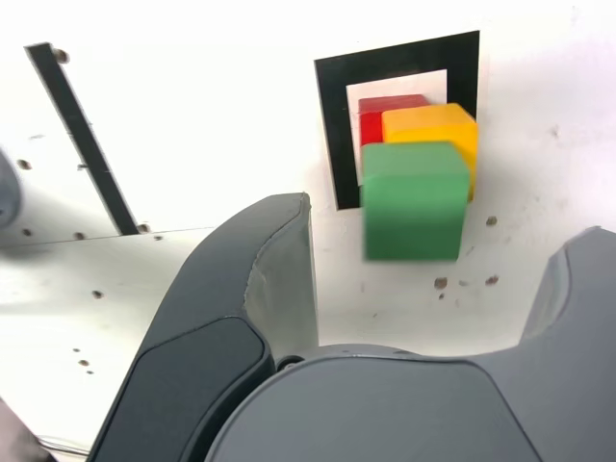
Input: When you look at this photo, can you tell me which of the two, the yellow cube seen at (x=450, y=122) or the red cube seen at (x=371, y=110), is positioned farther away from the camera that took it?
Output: the red cube
